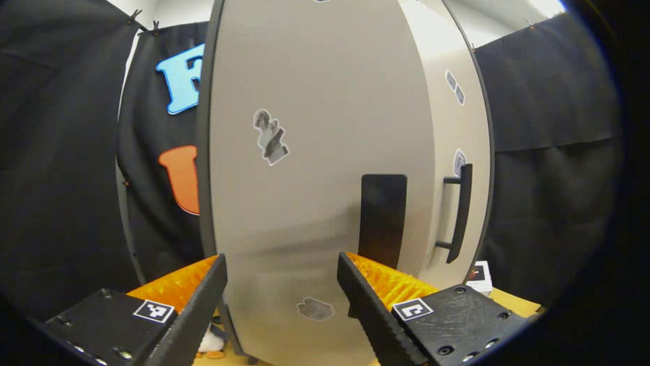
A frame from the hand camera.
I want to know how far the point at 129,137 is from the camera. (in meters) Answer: The depth is 0.625 meters.
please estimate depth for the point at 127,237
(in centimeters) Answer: 68.9 centimeters from the camera.
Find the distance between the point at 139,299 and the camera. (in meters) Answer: It's about 0.061 meters away.
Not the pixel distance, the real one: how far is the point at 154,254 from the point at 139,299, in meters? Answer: Approximately 1.024 meters.
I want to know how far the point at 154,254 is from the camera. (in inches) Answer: 29.8 inches or so.
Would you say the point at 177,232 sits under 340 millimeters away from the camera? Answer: no
